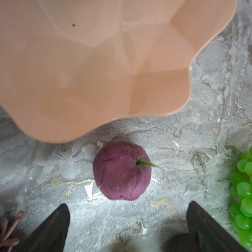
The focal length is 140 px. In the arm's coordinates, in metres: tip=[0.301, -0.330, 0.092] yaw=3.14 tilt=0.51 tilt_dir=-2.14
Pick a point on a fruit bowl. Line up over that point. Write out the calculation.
Fruit bowl: at (52, 117)
Going straight down, the gripper lands at: (116, 191)
Error right in the picture: about -0.047 m
Error up in the picture: about 0.059 m
Picture right, in the arm's axes = (cos(yaw), sin(yaw)) = (cos(3.14), sin(3.14)) = (-1.000, 0.002)
Picture up, in the arm's axes = (-sin(yaw), cos(yaw)) = (-0.002, -1.000)
Move = error right * picture right + error up * picture up = -0.047 * (-1.000, 0.002) + 0.059 * (-0.002, -1.000) = (0.047, -0.059) m
New position = tip + move = (0.301, -0.330) + (0.047, -0.059) = (0.348, -0.389) m
Length of the move = sqrt(0.047^2 + (-0.059)^2) = 0.075 m
Already lined up (within 0.02 m)? 0.075 >= 0.02, so no
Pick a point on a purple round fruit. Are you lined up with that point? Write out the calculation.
Purple round fruit: at (122, 171)
Going straight down, the gripper lands at: (116, 191)
Error right in the picture: about 0.005 m
Error up in the picture: about 0.017 m
Picture right, in the arm's axes = (cos(yaw), sin(yaw)) = (cos(3.14), sin(3.14)) = (-1.000, 0.002)
Picture up, in the arm's axes = (-sin(yaw), cos(yaw)) = (-0.002, -1.000)
Move = error right * picture right + error up * picture up = 0.005 * (-1.000, 0.002) + 0.017 * (-0.002, -1.000) = (-0.005, -0.017) m
New position = tip + move = (0.301, -0.330) + (-0.005, -0.017) = (0.296, -0.347) m
Length of the move = sqrt((-0.005)^2 + (-0.017)^2) = 0.018 m
Lined up (within 0.02 m)? 0.018 < 0.02, so yes
